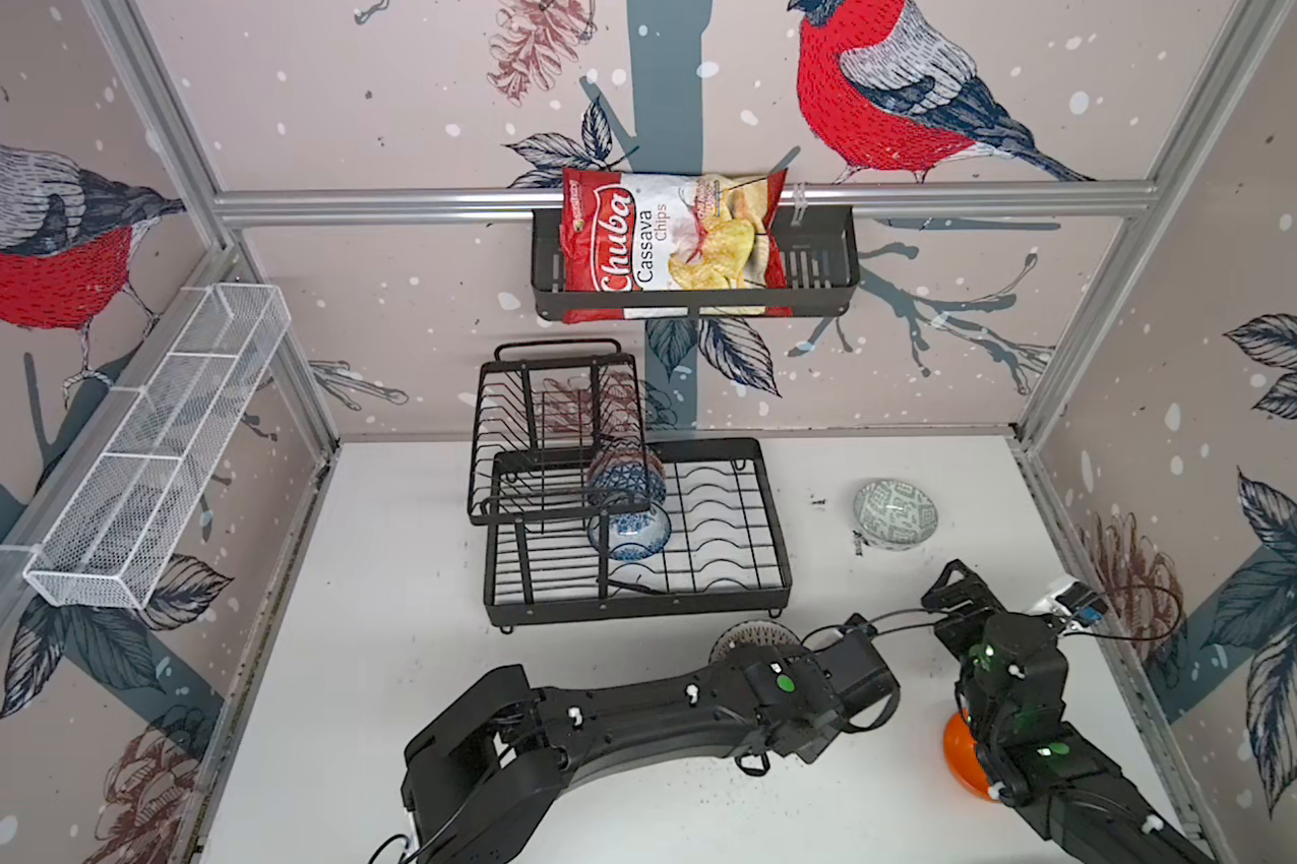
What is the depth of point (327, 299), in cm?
110.1
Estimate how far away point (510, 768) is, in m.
0.46
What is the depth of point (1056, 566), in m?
1.08
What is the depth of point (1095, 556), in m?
1.13
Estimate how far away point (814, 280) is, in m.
0.96
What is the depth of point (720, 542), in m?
1.08
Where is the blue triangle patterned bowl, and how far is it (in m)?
(626, 475), 1.125 m
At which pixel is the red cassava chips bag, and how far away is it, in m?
(634, 245), 0.913 m
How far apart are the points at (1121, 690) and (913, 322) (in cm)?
59.1
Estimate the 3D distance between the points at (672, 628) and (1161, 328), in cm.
77.6
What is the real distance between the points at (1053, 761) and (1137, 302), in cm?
75.0
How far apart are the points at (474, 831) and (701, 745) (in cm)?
18.3
